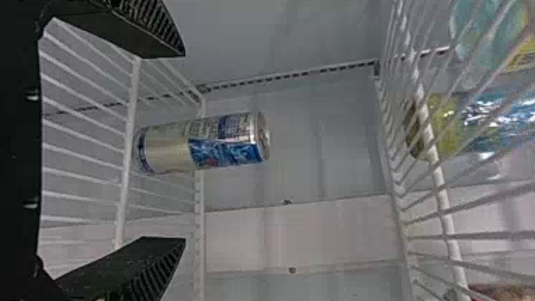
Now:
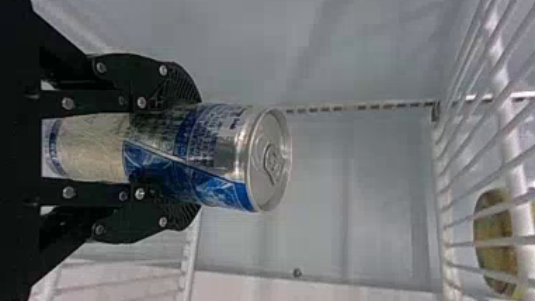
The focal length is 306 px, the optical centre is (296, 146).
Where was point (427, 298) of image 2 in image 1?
[384, 198]
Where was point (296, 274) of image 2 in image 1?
[287, 203]
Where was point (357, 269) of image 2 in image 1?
[333, 193]
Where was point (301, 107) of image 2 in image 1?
[277, 75]
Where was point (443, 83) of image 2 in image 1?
[378, 45]
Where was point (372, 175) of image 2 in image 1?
[336, 122]
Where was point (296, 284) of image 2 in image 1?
[288, 207]
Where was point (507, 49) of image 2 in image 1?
[402, 8]
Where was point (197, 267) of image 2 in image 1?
[207, 211]
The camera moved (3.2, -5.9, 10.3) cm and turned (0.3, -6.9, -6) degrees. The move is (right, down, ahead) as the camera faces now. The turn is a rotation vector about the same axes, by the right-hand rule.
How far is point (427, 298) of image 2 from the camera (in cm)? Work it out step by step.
Same point in image 1: (384, 198)
Lens distortion: small
Corrected for the turn = (384, 198) rotated by (-0.3, 6.9, 6) degrees = (419, 213)
Disparity in y = 213 - 298 = -85 px
Pixels from centre = 213 - 146 = 67 px
Depth = (focal length * move down - pixels from centre * move ahead) / disparity = (306 * (-5.9) - 67 * 10.3) / (-85) = (-1805.4 - 690.1) / (-85) = -2495.5 / (-85) = 29.4 cm
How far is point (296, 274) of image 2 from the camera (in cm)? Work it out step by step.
Same point in image 1: (287, 203)
Lens distortion: small
Corrected for the turn = (287, 203) rotated by (-0.3, 6.9, 6) degrees = (318, 205)
Disparity in y = 205 - 274 = -69 px
Pixels from centre = 205 - 146 = 59 px
Depth = (focal length * move down - pixels from centre * move ahead) / disparity = (306 * (-5.9) - 59 * 10.3) / (-69) = (-1805.4 - 607.7) / (-69) = -2413.1 / (-69) = 35.0 cm
